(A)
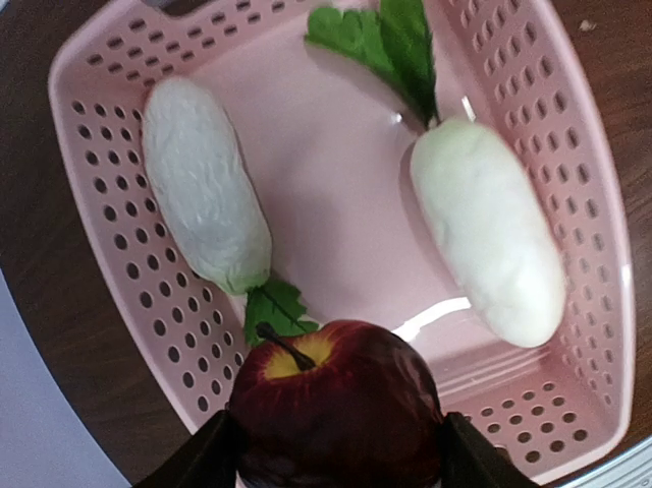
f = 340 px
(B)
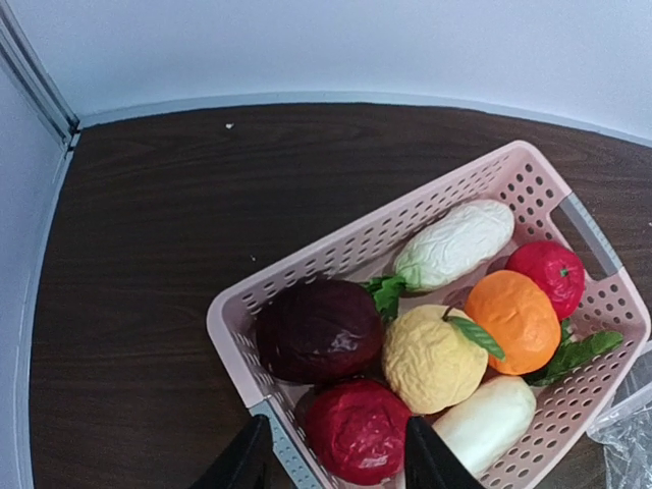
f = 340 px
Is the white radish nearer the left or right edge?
Right
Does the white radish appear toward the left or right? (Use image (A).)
Right
